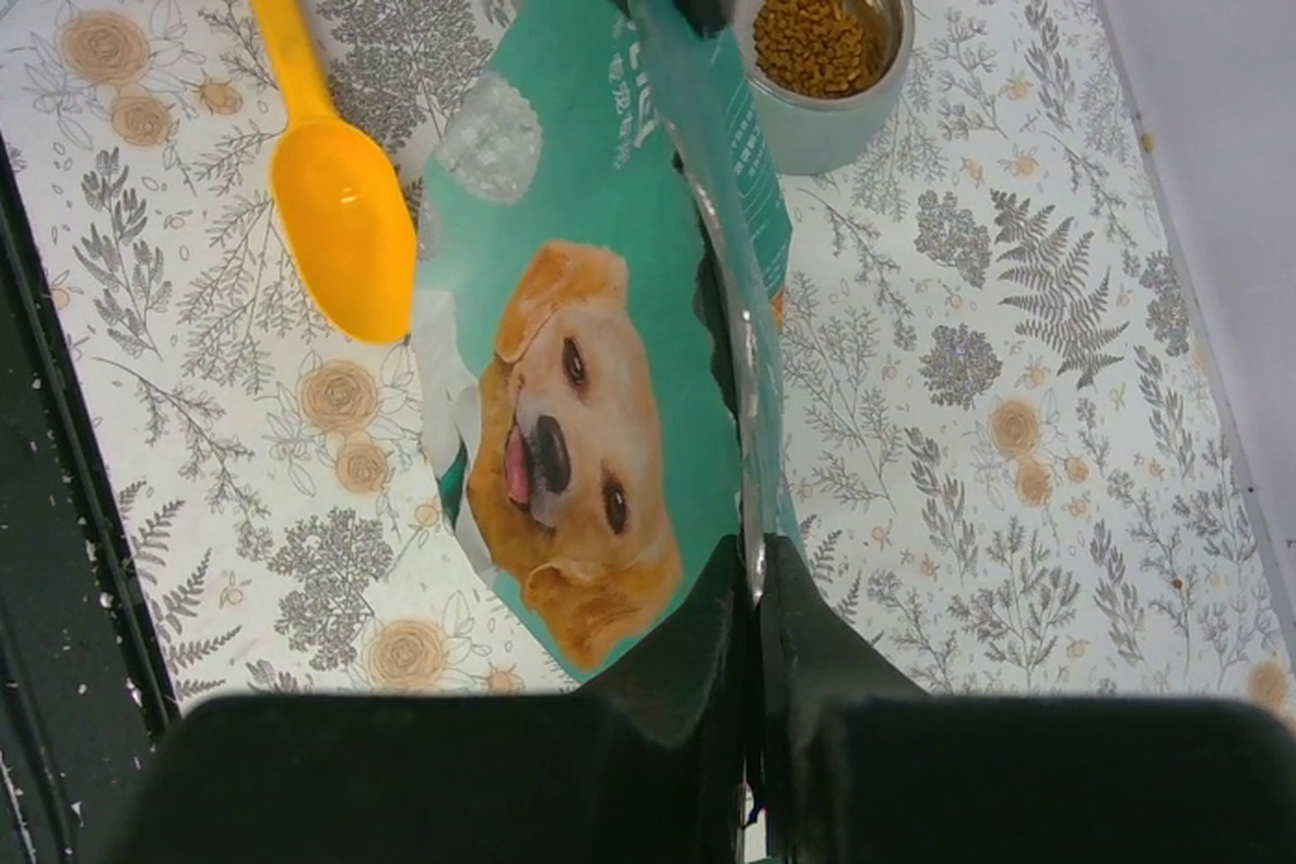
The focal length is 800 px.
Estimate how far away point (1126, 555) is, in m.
0.58
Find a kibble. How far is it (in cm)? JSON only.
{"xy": [815, 36], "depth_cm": 51.6}
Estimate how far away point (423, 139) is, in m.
0.46
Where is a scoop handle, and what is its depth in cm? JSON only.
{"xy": [293, 56], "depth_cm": 41.3}
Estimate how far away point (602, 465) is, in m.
0.20
